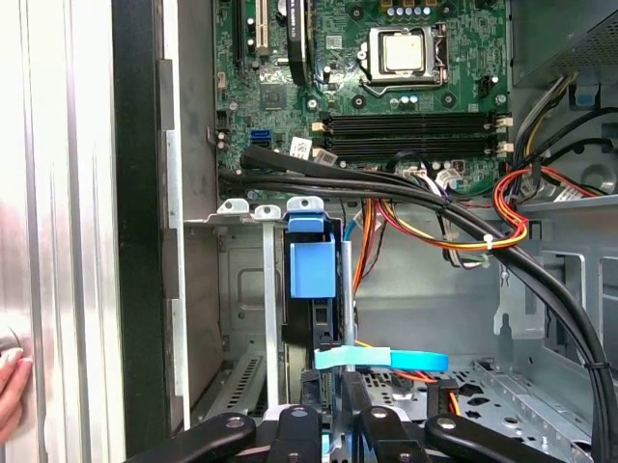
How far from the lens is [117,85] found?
0.165 m

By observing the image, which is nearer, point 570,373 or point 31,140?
point 570,373

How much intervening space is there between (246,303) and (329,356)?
178 millimetres

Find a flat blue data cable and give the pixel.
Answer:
(381, 359)

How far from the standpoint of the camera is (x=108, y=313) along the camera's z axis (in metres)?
0.344

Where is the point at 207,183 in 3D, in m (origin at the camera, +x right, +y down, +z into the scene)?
(-0.080, -0.041, 0.299)

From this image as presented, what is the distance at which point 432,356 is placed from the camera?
0.180 metres

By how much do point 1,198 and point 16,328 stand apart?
0.120 meters

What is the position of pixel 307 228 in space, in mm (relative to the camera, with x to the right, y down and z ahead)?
(-1, -4, 177)

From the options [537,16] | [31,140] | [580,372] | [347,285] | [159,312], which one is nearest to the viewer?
[159,312]

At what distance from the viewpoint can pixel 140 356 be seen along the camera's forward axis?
6.55 inches

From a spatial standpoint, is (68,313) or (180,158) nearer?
(180,158)

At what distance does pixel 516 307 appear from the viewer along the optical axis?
0.909 feet

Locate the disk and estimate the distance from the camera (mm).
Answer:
(311,327), 186 mm

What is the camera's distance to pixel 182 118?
25.1cm

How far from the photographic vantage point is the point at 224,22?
0.320 m

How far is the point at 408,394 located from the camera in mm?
277

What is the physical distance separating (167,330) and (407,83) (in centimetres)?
26.7

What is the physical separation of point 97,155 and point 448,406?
34.2 centimetres
